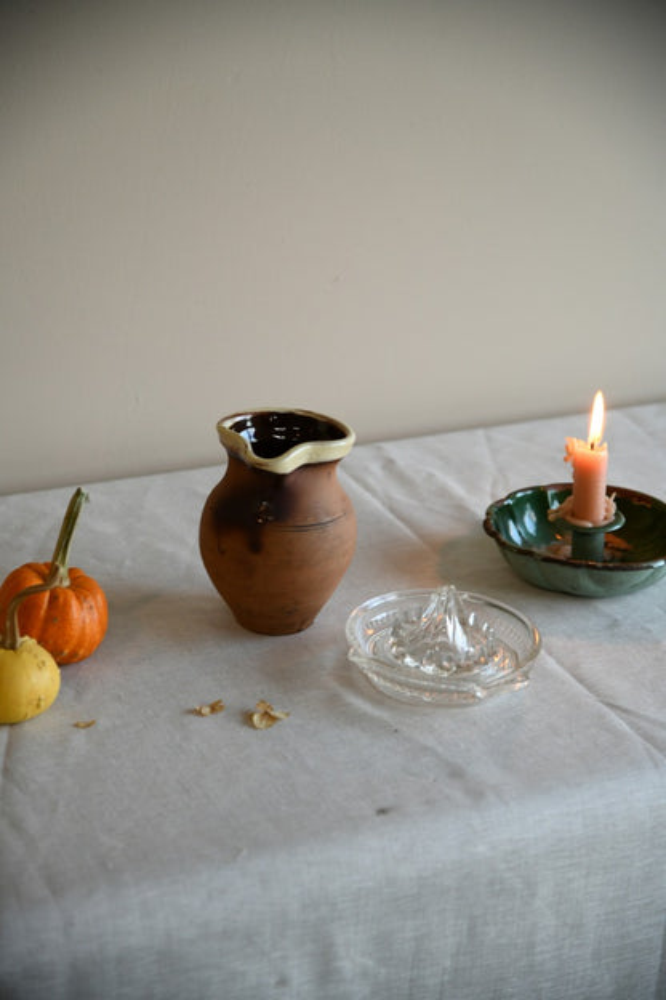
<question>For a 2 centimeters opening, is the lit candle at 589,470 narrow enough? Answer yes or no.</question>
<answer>No.</answer>
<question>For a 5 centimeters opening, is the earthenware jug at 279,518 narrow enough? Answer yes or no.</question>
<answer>No.</answer>
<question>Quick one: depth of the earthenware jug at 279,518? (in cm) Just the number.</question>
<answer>124.9</answer>
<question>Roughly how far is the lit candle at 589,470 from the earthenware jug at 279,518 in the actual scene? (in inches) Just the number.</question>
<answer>10.6</answer>
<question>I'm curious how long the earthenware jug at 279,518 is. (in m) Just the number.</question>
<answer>0.169</answer>
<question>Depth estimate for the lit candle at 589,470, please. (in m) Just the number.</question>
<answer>1.350</answer>
